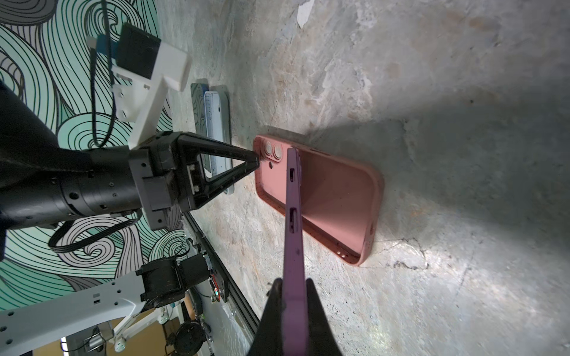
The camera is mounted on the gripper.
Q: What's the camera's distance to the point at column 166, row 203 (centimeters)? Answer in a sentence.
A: That's 16.3 centimeters.
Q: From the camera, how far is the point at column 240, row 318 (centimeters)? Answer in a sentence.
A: Its depth is about 40.4 centimeters.
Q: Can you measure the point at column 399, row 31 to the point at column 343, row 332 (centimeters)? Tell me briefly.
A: approx 22.3 centimeters
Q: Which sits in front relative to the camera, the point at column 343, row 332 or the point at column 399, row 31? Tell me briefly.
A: the point at column 399, row 31
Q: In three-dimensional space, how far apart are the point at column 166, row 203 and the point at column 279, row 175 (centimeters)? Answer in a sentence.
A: The distance is about 10.3 centimeters.
